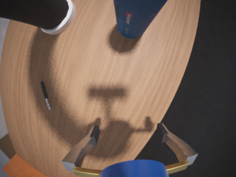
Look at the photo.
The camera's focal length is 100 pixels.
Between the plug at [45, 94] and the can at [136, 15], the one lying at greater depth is the plug.
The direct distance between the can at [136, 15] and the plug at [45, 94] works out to 238 mm.
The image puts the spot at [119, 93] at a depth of 200 mm.
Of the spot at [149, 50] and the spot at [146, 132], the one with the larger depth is the spot at [146, 132].
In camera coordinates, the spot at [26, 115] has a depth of 231 mm.
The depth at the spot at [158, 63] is 183 mm.
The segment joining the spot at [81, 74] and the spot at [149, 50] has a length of 139 mm.
